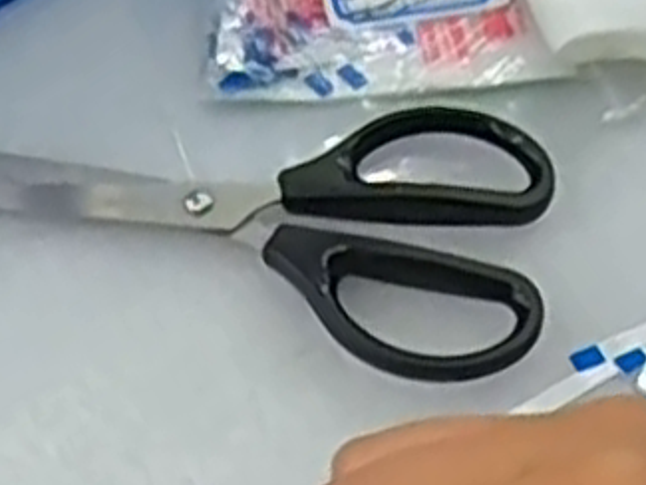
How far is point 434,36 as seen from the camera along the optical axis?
366mm

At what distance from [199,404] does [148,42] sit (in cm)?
11.0

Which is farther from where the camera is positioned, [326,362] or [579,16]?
[579,16]

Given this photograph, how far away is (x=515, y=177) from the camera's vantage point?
345 millimetres

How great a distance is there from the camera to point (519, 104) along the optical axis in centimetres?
35.6

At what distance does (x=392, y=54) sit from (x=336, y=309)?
0.276 ft

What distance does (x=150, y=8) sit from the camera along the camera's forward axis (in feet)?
1.20

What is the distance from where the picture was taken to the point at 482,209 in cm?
33.3

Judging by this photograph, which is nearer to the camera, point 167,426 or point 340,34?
point 167,426

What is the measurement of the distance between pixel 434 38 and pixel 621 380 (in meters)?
0.11

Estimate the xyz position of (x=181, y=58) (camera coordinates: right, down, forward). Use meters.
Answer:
(-0.039, -0.050, 0.357)

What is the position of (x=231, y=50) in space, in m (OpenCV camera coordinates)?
(-0.025, -0.052, 0.353)

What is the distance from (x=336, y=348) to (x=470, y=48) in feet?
0.33

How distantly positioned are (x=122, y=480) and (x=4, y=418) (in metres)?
0.03

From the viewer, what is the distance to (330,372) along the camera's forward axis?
0.31 metres

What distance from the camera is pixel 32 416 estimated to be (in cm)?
30.3

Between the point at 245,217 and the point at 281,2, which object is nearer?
the point at 245,217

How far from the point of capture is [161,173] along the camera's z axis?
1.110 ft

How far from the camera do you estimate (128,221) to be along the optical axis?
332mm

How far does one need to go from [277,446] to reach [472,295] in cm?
6.3

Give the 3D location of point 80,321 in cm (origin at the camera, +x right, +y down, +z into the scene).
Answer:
(-6.0, 1.9, 31.8)
